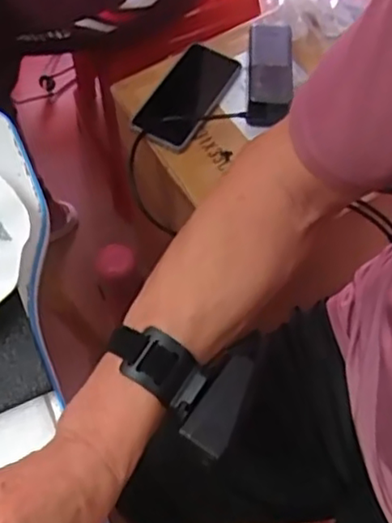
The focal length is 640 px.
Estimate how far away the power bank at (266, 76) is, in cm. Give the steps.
Opposite edges: (272, 24), (268, 127)
Real size ≈ 12.8 cm
Apparent size = √((272 − 268)² + (127 − 24)²) = 103 px
Depth = focal length × real size ÷ apparent size = 640 × 12.8 ÷ 103 = 79.5 cm
